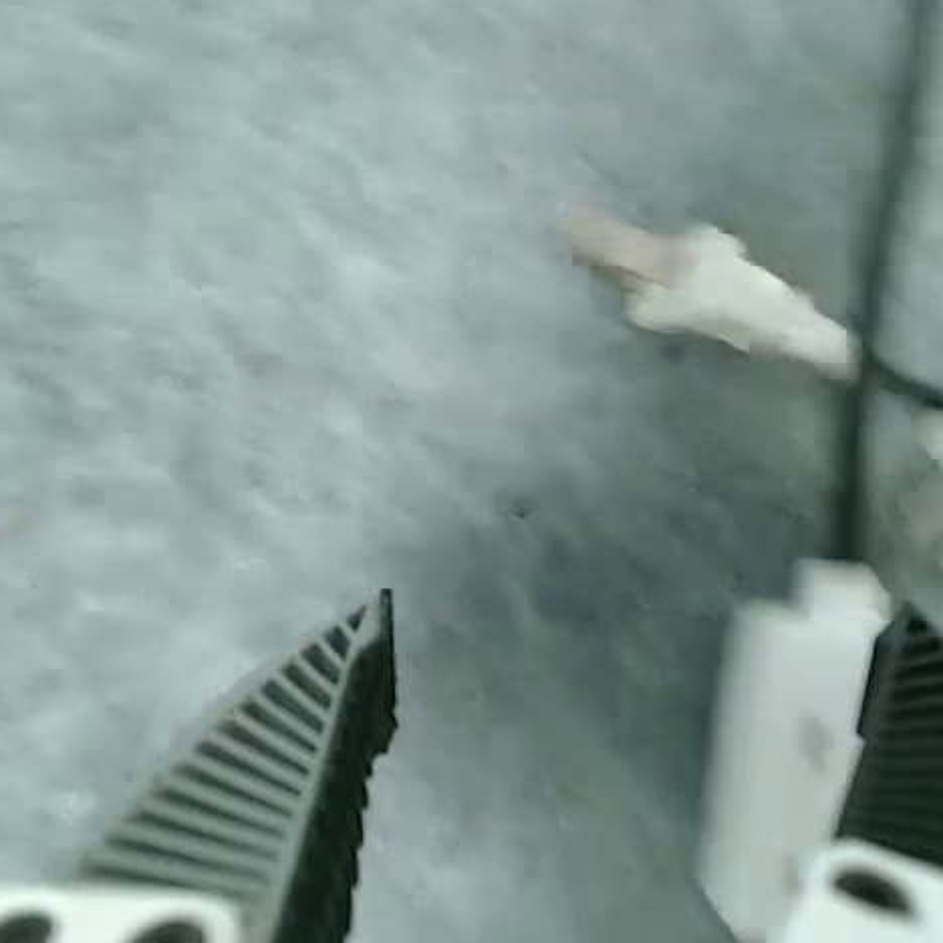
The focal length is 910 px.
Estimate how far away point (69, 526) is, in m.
0.149
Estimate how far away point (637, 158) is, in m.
0.161
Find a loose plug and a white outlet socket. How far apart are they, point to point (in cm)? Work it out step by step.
Loose plug: at (714, 297), depth ≈ 13.9 cm
White outlet socket: at (778, 750), depth ≈ 13.6 cm
Difference in the image plane ≈ 6.9 cm
Depth difference = 13.9 − 13.6 = 0.3 cm
Straight-line distance = √(difference in the image plane² + depth difference²) = √(6.9² + 0.3²) = 6.9 cm
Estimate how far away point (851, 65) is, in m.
0.166
